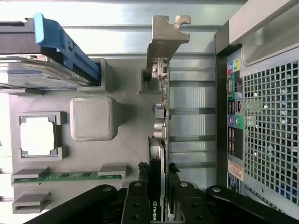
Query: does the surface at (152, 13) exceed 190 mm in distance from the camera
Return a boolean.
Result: True
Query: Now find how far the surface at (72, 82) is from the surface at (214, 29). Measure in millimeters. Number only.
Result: 210
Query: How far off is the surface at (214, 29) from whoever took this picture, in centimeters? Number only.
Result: 26.6
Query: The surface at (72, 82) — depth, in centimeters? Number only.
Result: 19.4
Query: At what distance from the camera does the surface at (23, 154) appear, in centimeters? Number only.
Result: 24.0
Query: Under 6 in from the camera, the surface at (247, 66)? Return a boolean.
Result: False
